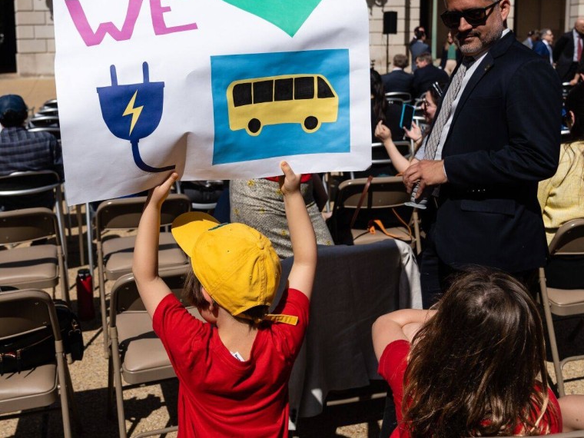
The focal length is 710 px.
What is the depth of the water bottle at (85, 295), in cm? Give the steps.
Edges: (82, 268), (86, 321)
Actual span ≈ 35.7 cm
Span in pixels = √((86 - 82)² + (321 - 268)²) = 53 px
Depth = focal length · actual span / span in pixels = 710 · 35.7 / 53 = 478.2 cm
